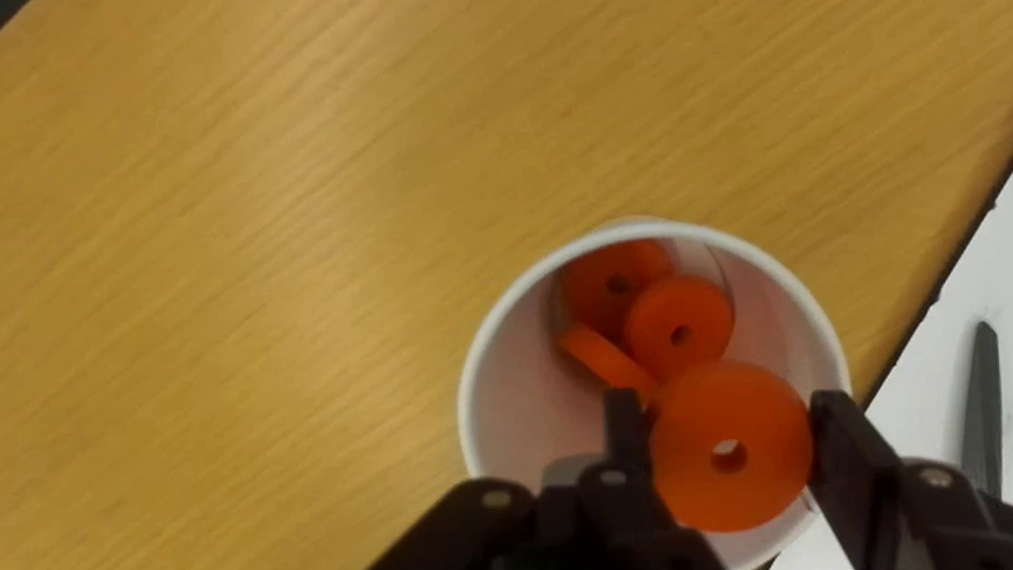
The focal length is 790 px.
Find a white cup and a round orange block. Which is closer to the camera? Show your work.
White cup: pixel (509, 434), depth ≈ 19.8 cm
Round orange block: pixel (732, 448), depth ≈ 16.6 cm
Compare the depths: 16.6 < 19.8
Closer to the camera: round orange block
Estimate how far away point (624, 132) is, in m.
0.259
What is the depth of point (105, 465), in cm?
30.3
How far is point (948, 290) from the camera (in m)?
0.266
